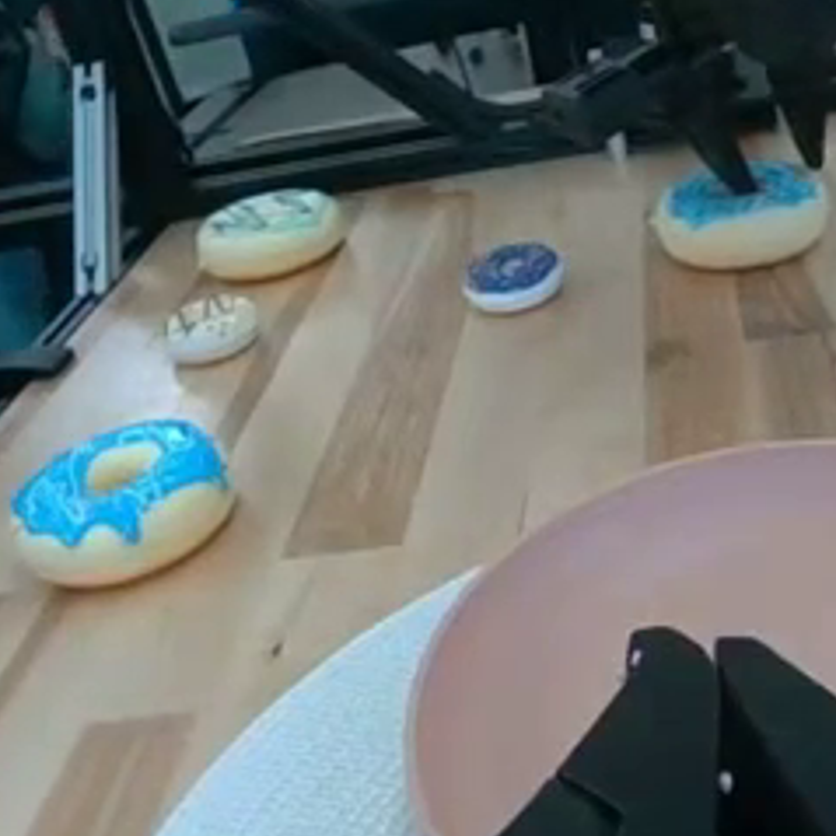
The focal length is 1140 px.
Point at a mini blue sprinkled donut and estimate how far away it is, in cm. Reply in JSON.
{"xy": [127, 498], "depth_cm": 40.6}
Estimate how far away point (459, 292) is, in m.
0.576
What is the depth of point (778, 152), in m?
0.659
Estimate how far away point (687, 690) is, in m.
0.091
